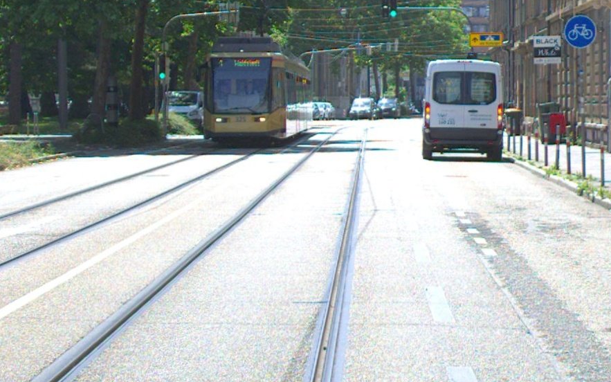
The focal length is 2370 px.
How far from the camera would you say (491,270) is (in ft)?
69.8

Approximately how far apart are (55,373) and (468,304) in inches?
204

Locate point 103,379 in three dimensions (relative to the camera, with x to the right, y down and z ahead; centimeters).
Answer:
(-110, 102, 1300)

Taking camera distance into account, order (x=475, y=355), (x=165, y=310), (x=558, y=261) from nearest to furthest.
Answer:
(x=475, y=355) < (x=165, y=310) < (x=558, y=261)

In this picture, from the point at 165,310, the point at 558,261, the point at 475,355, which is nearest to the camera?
the point at 475,355

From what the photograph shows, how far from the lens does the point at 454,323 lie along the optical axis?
16.2 metres

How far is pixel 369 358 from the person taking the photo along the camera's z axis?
13.9m

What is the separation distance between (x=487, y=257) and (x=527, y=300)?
5.17 m

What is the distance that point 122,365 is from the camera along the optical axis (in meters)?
13.7

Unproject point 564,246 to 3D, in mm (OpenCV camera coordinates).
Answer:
(2740, 586, 24989)

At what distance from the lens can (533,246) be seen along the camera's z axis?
24.9 m

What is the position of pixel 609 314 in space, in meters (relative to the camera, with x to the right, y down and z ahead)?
(2.19, 0.88, 17.03)

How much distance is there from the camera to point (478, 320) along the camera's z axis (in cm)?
1651

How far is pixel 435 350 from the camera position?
14394 mm

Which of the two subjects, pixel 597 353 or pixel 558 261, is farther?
pixel 558 261

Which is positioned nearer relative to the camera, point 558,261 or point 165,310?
point 165,310

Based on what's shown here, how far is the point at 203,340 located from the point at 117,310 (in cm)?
221

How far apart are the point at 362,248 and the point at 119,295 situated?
6454mm

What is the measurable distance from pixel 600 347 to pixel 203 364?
2689 mm

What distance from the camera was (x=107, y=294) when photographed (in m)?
18.3

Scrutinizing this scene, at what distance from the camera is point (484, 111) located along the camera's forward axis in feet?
194

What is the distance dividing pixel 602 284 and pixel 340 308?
3163 mm
